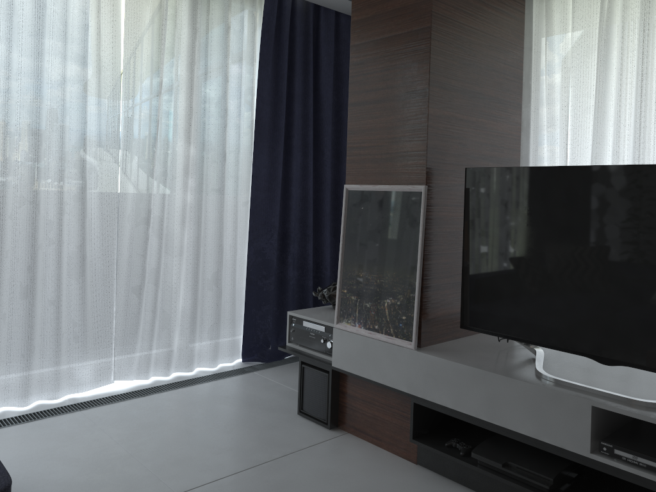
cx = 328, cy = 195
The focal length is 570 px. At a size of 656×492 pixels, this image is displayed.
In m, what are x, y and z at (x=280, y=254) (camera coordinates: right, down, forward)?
(-0.34, 0.43, 4.08)

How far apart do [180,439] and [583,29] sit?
322 cm

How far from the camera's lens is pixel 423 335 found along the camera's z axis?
245 centimetres

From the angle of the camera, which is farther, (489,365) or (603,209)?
(489,365)

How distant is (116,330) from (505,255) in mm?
2219

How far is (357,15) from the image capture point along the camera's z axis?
2777 mm

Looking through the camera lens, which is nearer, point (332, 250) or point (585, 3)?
point (585, 3)

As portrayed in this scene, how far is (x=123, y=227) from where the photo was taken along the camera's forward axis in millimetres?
3261

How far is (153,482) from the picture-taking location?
7.30 ft

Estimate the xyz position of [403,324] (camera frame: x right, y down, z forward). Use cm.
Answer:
(33, 56, 247)

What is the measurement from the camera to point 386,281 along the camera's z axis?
2557 mm

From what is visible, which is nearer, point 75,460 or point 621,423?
point 621,423

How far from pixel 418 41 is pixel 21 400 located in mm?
2650

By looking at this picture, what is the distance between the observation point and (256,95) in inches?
151

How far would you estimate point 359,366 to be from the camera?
263 cm

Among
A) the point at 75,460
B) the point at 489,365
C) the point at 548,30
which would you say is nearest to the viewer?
the point at 489,365

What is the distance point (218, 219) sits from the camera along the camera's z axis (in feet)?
12.0

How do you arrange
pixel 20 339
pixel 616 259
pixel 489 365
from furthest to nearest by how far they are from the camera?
pixel 20 339 > pixel 489 365 > pixel 616 259

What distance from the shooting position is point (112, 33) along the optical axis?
10.5 ft

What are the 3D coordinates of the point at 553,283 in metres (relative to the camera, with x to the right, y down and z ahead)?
(0.87, 0.34, 2.17)

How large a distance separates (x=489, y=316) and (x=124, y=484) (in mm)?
1599

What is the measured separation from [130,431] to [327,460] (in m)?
0.96

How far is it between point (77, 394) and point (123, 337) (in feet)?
1.23
